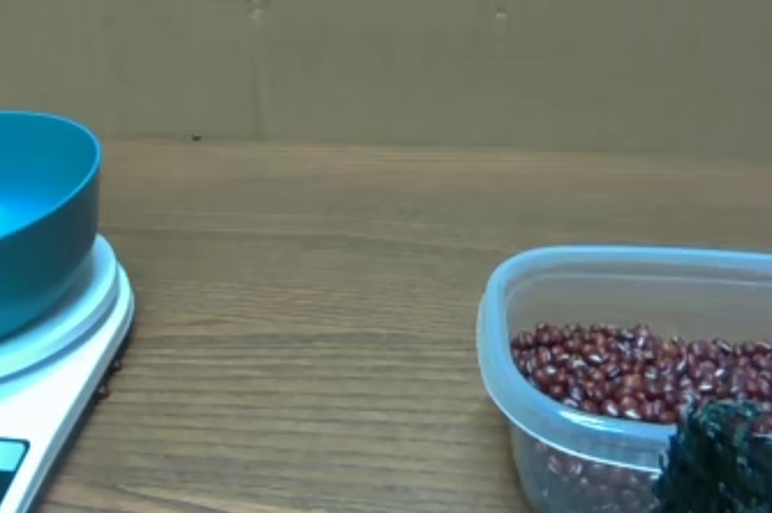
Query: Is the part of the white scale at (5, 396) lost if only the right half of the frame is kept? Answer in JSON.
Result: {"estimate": "yes"}
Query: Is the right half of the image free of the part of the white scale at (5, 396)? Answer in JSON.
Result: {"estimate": "yes"}
